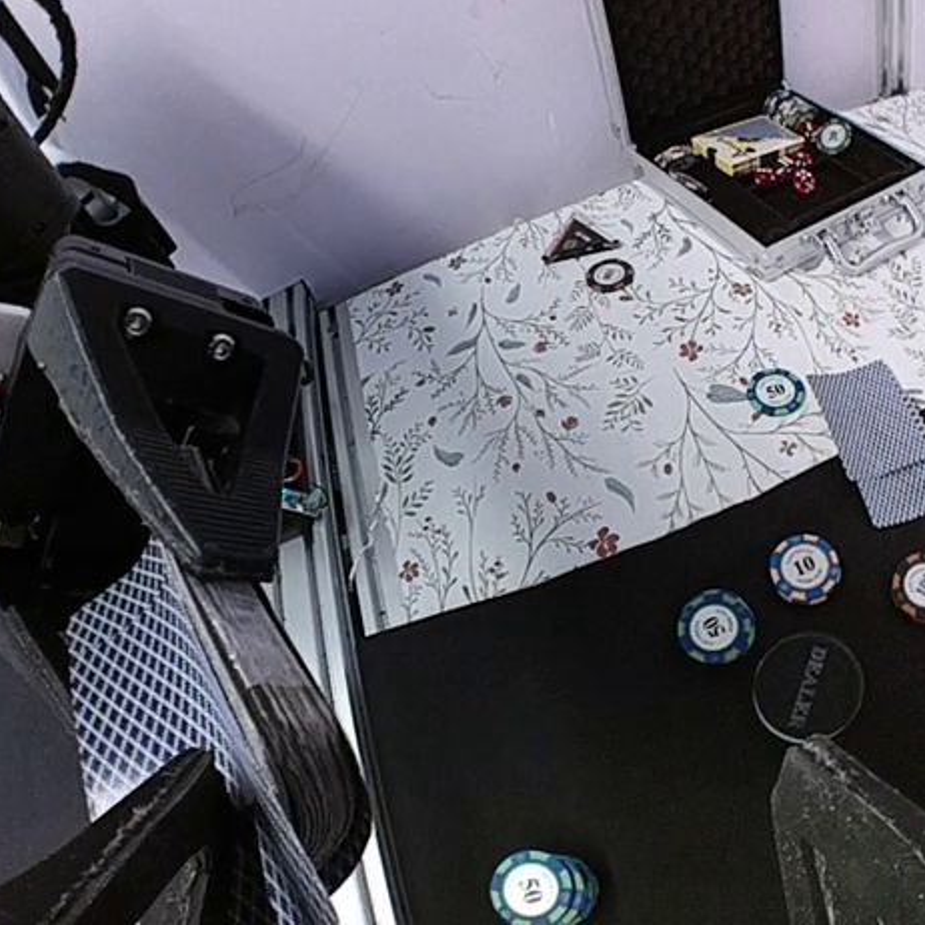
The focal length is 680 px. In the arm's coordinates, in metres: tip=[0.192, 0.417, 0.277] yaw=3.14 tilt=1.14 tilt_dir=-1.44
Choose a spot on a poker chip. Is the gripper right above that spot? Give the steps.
Poker chip: pixel (717, 623)
Spot straight below the gripper: (656, 862)
Offset right in the picture ≈ 0.048 m
Offset up in the picture ≈ 0.122 m
Picture right, in the arm's axes = (cos(yaw), sin(yaw)) = (cos(3.14), sin(3.14)) = (-1.000, 0.002)
Picture up, in the arm's axes = (-sin(yaw), cos(yaw)) = (-0.002, -1.000)
Move = offset right · picture right + offset up · picture up = 0.048 · (-1.000, 0.002) + 0.122 · (-0.002, -1.000) = (-0.048, -0.122) m
Target = tip + move = (0.192, 0.417) + (-0.048, -0.122) = (0.144, 0.295) m
Distance to move = √((-0.048)² + (-0.122)²) = 0.131 m
Lined up (within 0.02 m)? 0.131 ≥ 0.02, so no
